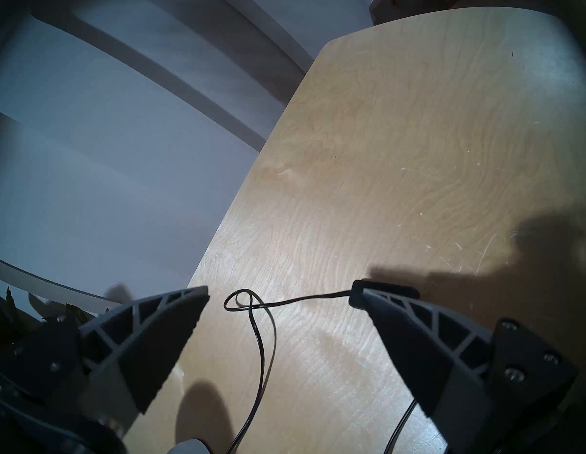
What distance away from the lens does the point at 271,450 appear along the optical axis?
0.224 metres

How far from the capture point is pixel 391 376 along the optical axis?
18.1cm

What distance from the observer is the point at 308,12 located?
1.509m

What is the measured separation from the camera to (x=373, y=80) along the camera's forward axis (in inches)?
12.82

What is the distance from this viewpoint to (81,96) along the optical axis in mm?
921

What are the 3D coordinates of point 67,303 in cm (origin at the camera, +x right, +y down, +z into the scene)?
(-127.9, 43.9, 108.6)

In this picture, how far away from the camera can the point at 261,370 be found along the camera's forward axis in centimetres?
27.2

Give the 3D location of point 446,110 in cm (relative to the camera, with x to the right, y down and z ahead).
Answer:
(16.4, -12.3, 22.8)

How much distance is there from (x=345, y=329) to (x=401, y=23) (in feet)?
1.527

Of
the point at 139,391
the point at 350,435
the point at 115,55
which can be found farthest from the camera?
the point at 115,55

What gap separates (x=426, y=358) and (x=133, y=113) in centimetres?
149.5

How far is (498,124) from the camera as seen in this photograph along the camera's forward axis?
184 millimetres

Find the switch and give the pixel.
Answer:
(358, 295)

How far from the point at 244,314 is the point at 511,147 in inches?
14.47

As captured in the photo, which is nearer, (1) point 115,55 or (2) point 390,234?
(2) point 390,234

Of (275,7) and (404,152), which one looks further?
(275,7)

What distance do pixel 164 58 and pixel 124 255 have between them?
4.139 ft

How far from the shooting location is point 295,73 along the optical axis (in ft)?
5.869
